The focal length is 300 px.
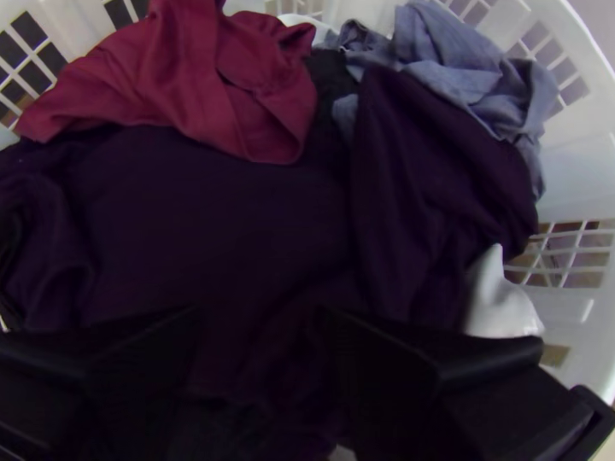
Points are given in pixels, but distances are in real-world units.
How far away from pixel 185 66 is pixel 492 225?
0.21 m

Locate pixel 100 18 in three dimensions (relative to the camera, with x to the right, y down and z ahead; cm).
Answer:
(-14.8, -16.7, 13.8)

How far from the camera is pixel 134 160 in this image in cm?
14.2

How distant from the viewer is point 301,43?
0.636ft

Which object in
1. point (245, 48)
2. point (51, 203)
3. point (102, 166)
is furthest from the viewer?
point (245, 48)

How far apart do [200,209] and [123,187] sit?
0.05 meters

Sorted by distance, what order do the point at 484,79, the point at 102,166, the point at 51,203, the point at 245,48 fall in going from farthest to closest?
1. the point at 484,79
2. the point at 245,48
3. the point at 102,166
4. the point at 51,203

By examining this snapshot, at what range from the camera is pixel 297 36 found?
195 millimetres

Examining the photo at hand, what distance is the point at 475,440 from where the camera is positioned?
0.03 meters

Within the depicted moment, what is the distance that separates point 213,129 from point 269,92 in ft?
0.14

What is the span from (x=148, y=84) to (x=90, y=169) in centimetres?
6.2

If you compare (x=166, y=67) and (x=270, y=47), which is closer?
(x=166, y=67)

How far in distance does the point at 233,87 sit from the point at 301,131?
49 mm

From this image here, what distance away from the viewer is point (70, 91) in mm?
130

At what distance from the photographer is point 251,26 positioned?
18.0cm

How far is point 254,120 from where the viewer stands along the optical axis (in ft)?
0.51

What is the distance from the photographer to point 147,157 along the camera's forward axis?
0.472 feet

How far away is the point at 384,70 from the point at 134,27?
0.547 ft

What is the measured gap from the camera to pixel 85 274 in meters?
0.12

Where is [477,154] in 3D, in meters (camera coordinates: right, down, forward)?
(0.108, -0.047, 0.159)

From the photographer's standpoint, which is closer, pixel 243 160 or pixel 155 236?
pixel 155 236

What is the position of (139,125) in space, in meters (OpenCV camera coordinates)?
(-0.100, -0.065, 0.150)
